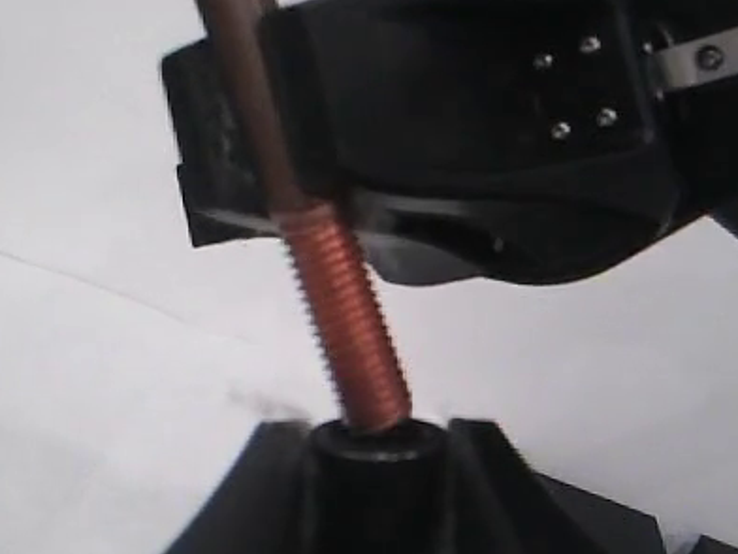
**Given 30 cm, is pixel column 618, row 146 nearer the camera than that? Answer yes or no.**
Yes.

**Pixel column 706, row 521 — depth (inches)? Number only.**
28.0

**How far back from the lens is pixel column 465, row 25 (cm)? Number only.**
15.3

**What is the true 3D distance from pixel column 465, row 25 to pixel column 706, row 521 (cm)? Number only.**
64.6

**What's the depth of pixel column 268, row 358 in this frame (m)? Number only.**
0.725

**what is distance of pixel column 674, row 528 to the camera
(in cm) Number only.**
72.0

